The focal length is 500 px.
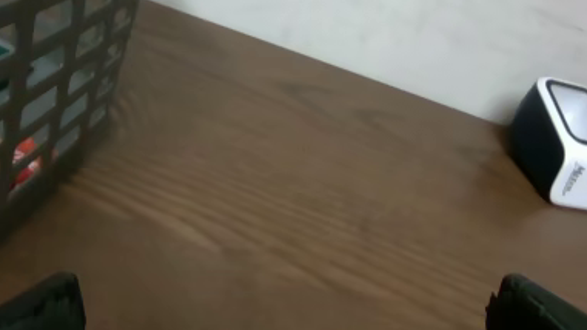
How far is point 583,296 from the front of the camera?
0.403 metres

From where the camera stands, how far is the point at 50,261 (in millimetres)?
280

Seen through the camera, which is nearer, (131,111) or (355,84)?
(131,111)

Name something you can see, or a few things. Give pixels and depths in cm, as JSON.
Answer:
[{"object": "scanner", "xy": [573, 145], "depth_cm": 47.8}]

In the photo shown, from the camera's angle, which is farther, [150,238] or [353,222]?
[353,222]

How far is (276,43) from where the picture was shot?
0.605 metres

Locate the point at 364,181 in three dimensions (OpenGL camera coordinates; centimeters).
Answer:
(6.1, -1.3, -43.6)

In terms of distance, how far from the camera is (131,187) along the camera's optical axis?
0.345m

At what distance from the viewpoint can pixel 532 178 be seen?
524 mm

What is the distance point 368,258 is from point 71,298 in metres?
0.285

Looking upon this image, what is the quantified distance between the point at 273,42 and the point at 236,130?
207 millimetres

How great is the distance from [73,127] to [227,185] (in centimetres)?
11.8

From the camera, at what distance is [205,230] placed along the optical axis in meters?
0.335

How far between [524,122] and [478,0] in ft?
0.468

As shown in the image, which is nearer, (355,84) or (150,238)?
(150,238)

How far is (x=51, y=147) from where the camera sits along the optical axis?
28.5 cm

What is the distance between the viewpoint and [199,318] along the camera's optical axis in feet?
0.928

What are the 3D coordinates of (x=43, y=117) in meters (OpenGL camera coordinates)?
(-0.130, 0.025, -0.256)
